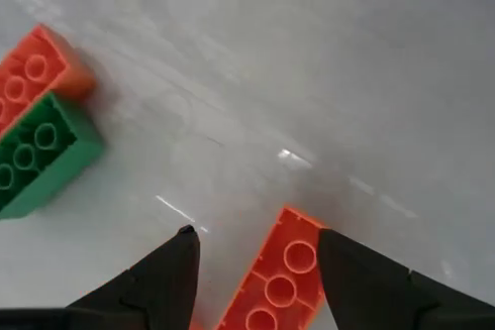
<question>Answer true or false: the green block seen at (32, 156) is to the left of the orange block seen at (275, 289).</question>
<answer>true</answer>
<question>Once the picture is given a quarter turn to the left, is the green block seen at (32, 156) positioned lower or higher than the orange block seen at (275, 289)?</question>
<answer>lower</answer>
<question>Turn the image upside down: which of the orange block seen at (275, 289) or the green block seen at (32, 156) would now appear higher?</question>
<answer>the orange block</answer>
